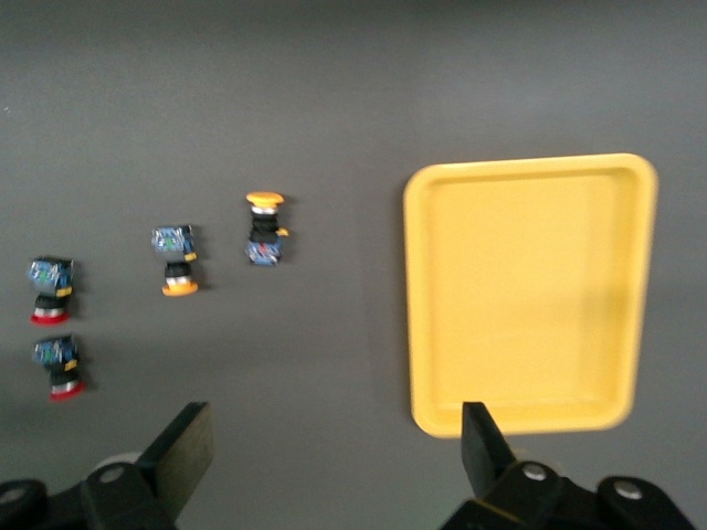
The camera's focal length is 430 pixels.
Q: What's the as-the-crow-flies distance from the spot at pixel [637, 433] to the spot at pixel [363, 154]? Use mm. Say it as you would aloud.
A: five hundred nine millimetres
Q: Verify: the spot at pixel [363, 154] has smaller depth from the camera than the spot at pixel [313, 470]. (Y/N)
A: Y
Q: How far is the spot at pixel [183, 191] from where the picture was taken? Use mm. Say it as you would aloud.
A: four hundred ninety-two millimetres
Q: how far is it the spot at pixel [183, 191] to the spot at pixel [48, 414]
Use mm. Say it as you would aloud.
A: three hundred seventy-two millimetres
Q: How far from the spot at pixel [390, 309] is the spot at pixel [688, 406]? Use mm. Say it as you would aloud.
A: four hundred ten millimetres
